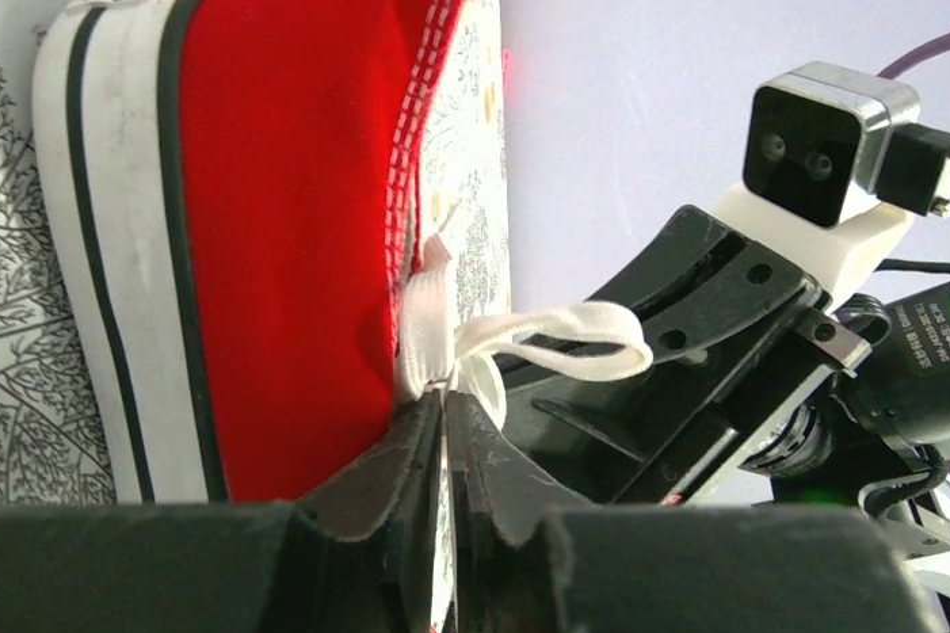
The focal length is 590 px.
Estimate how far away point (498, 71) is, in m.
0.630
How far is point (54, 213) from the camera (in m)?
0.103
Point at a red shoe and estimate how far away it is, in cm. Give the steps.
Position in the image: (229, 111)
Edges: (58, 250), (411, 250)
Apparent size = 411 - 58 = 353 px
Actual size ~ 6.4 cm
Depth = focal length * actual size / apparent size = 590 * 6.4 / 353 = 10.7 cm
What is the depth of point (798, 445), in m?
0.240
